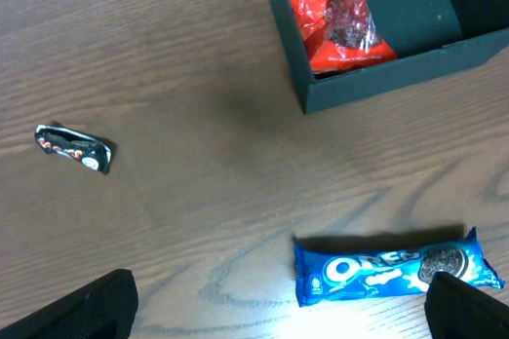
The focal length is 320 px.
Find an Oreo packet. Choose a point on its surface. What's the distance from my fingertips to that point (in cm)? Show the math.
Where the fingertips would meet: pixel (275, 287), depth: about 9.5 cm
Oreo packet: pixel (374, 273), depth: about 27.9 cm
Ahead = object depth - fingertip depth = 27.9 - 9.5 = 18.4 cm
Right of the fingertips: about 8.6 cm
Down from the fingertips: about 5.2 cm
Straight-line distance = sqrt(ahead^2 + right^2 + down^2) = sqrt(18.4^2 + 8.6^2 + 5.2^2) = 21.0 cm
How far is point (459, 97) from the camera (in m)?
0.340
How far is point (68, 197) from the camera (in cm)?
33.7
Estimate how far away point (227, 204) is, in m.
0.332
